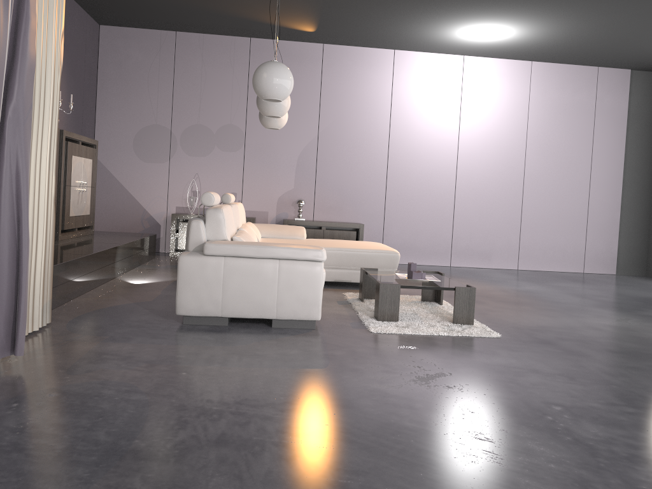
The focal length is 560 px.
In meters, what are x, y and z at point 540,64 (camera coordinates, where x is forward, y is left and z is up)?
(8.08, -3.08, 2.18)

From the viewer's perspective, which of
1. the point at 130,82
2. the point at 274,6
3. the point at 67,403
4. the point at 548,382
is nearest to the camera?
the point at 67,403

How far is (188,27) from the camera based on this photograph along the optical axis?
740 centimetres

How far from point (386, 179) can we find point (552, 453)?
610cm

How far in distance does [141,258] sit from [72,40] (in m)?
2.70

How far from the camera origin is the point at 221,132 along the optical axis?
7.71 m

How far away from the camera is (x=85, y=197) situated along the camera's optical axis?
612 cm

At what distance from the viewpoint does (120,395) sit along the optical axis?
2.30 meters

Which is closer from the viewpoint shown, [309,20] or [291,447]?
[291,447]

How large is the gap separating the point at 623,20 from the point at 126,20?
594 cm

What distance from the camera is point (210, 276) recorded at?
357 cm

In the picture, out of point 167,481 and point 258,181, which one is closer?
point 167,481

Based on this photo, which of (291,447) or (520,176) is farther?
(520,176)

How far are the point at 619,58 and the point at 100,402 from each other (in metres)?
7.84

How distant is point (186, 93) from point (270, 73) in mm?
3959

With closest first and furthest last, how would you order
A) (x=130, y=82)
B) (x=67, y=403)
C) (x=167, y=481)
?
(x=167, y=481) < (x=67, y=403) < (x=130, y=82)

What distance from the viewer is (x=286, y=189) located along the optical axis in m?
7.82

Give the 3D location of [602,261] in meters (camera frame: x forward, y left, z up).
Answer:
(8.26, -4.05, -0.66)

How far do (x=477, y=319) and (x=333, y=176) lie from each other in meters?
3.93

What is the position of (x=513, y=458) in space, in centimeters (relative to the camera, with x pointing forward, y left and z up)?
(193, -64, -83)

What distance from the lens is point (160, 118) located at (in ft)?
25.0

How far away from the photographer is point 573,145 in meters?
8.16

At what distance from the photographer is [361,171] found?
7900 mm
